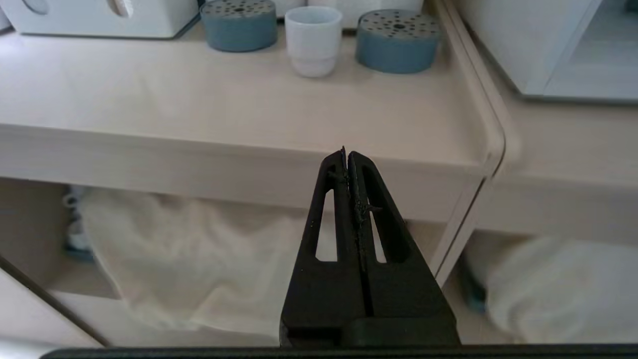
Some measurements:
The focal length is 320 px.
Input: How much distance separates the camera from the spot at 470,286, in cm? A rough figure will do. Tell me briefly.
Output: The spot at 470,286 sits 72 centimeters from the camera.
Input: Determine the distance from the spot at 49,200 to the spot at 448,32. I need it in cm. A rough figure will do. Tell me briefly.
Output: Taking depth into account, the spot at 49,200 and the spot at 448,32 are 88 centimeters apart.
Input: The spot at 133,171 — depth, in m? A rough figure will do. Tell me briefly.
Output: The range from the camera to the spot at 133,171 is 0.40 meters.
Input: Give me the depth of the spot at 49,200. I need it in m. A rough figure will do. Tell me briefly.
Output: The distance between the lens and the spot at 49,200 is 0.73 meters.
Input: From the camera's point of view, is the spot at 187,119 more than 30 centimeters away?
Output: yes
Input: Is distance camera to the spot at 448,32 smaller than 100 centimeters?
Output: yes
